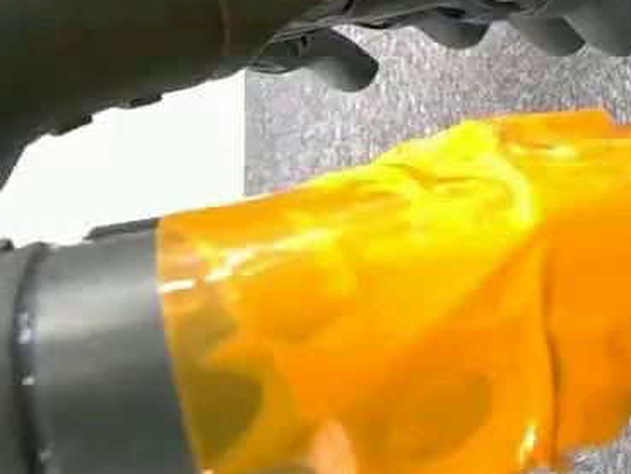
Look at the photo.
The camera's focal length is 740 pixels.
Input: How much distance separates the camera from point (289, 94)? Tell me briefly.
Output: I'd say 103.0 cm.
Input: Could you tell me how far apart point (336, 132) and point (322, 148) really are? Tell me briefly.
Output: Close to 3.3 cm.
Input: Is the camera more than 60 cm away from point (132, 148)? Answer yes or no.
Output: yes
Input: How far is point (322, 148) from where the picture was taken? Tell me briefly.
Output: Maybe 93.4 cm.
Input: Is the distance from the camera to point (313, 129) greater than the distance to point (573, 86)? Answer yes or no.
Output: yes
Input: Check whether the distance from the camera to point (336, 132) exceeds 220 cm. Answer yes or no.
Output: no
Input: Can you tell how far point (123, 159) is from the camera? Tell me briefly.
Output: It's roughly 99.8 cm from the lens.
